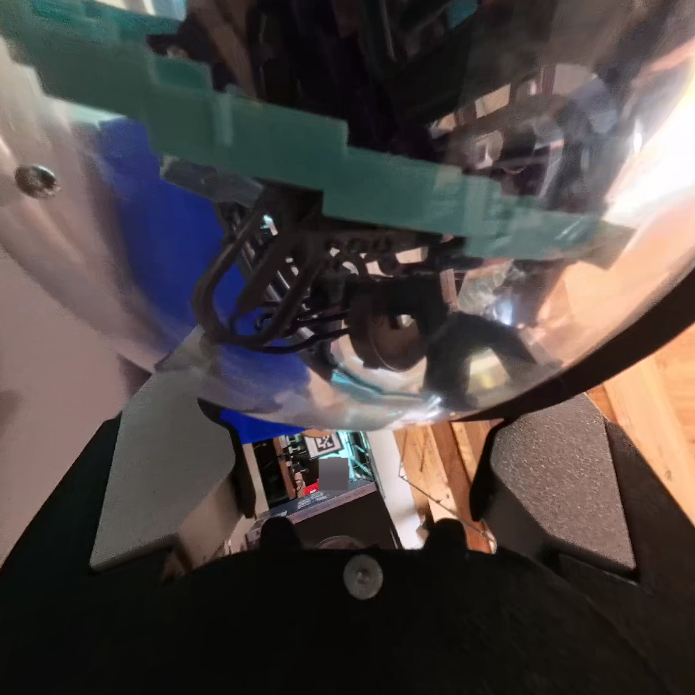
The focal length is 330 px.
depth margin point (293,369) over point (694,69)	2.6 centimeters
camera range gap point (52,431) over point (509,103)	8.9 centimeters
range point (509,103) to point (52,431)	16.7 centimeters
closer one (point (192,397), point (74,238))	Point (74,238)
